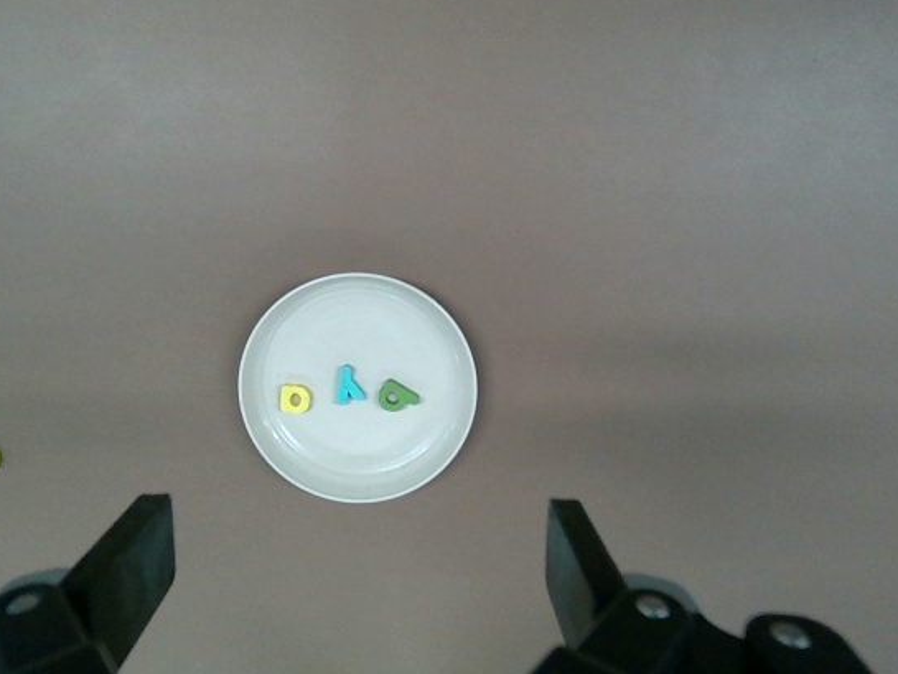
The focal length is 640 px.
Operator: Relative to my gripper, is the beige plate at (x=358, y=330) on the left or the right?
Robot: left
